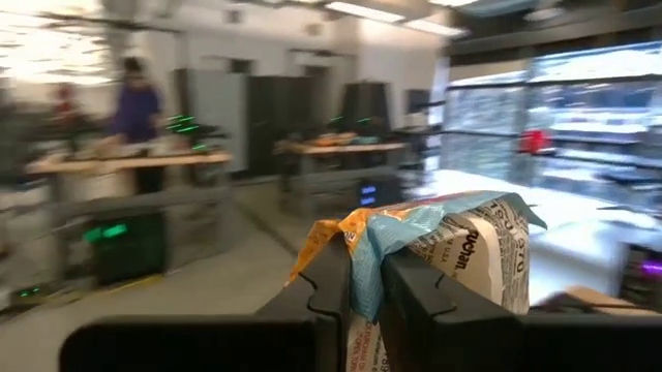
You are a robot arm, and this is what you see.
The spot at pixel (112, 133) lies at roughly 10 ft from the camera.
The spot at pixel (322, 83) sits 15 ft from the camera.
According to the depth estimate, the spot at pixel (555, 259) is 10 ft from the camera.
